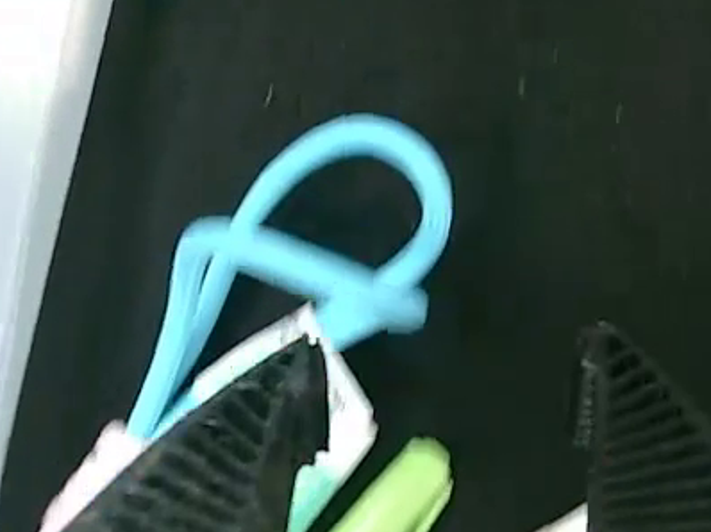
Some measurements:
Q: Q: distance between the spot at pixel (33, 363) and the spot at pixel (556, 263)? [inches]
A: Roughly 4.7 in
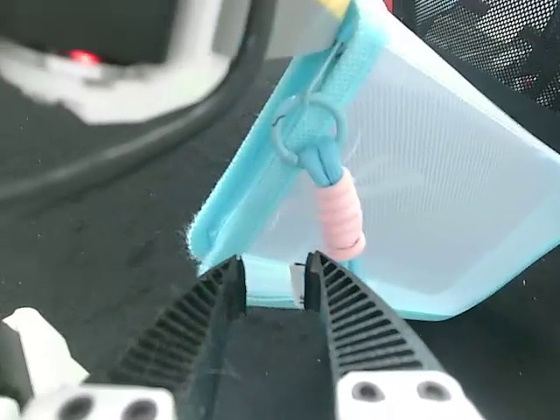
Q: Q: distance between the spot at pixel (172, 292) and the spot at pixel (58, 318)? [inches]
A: Roughly 3.0 in
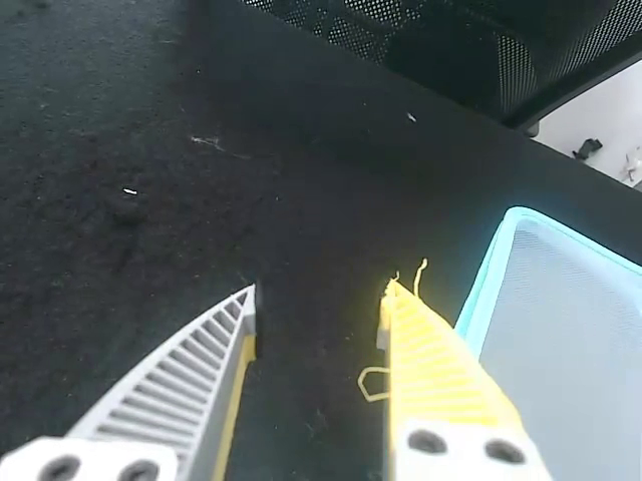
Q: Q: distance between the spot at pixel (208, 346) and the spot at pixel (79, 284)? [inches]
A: Roughly 6.2 in
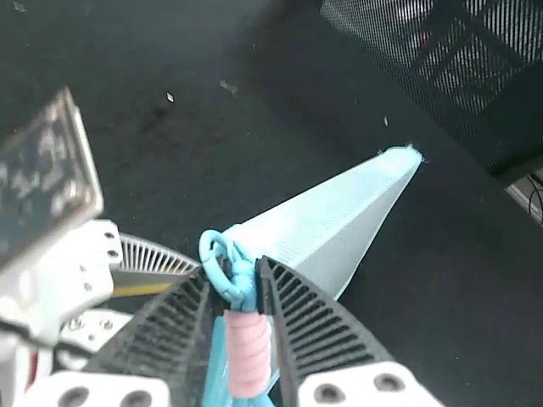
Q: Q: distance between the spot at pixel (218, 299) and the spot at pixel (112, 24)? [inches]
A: Roughly 15.0 in
